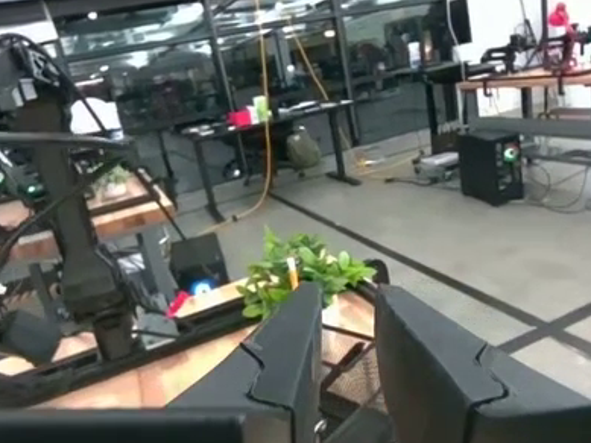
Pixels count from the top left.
the point at (473, 273) compared to the point at (192, 354), nearer:
point at (192, 354)
distance camera to the point at (201, 8) (feet):
15.1
the point at (207, 52) distance from the point at (374, 14) (feet):
5.8
viewer distance to the point at (567, 217) (feet):
9.9
closest between the point at (461, 191) and the point at (207, 52):
point at (461, 191)
range to the point at (374, 14) (feet):
16.5
dist the point at (192, 354) to the point at (567, 217) (feet):
9.7
